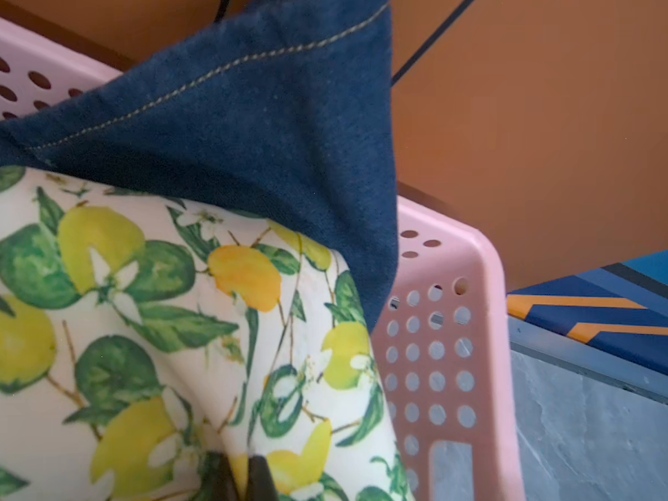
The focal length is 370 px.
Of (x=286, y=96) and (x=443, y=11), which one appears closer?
(x=286, y=96)

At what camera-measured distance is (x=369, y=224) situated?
0.150 metres

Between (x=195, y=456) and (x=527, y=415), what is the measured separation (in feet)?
0.976

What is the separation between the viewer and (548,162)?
0.671 feet

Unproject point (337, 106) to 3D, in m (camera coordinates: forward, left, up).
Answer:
(0.118, 0.000, 0.041)

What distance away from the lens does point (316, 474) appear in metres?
0.107

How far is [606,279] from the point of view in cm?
30.8

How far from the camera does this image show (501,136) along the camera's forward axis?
0.625 feet

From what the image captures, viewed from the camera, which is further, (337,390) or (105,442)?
(337,390)

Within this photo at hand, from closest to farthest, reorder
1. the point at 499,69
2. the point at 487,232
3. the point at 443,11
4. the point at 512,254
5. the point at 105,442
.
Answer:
the point at 105,442 → the point at 443,11 → the point at 499,69 → the point at 487,232 → the point at 512,254

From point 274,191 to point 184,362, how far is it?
7.9cm

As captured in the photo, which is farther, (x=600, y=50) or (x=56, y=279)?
(x=600, y=50)

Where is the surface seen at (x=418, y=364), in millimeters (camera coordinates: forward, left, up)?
(215, -42, -57)

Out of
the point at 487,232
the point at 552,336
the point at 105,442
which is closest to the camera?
the point at 105,442

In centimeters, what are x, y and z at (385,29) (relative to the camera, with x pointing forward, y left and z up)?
(11.7, -1.3, 6.0)

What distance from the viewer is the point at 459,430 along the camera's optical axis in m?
0.188

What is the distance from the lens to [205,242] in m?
0.107

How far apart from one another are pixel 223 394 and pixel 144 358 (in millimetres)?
22

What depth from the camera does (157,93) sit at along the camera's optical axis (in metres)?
0.115

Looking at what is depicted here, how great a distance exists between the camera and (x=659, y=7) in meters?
0.143

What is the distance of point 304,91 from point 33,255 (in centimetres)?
8.7

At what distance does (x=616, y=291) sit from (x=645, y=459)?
0.155 m

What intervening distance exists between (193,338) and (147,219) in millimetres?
36
